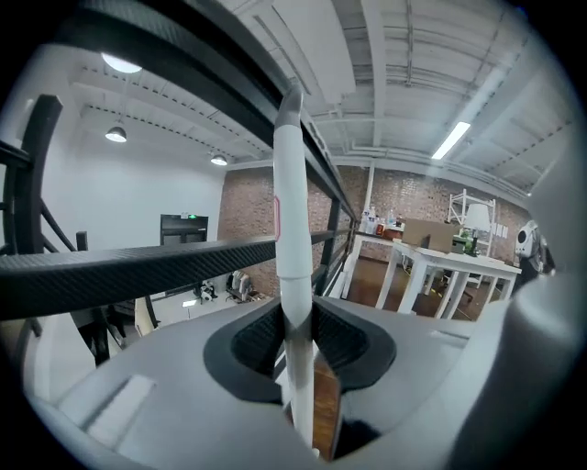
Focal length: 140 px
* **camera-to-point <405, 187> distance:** 2.82 meters
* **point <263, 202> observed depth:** 4.70 meters
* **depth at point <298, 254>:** 0.09 meters
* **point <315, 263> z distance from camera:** 3.95 meters
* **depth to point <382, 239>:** 1.16 meters
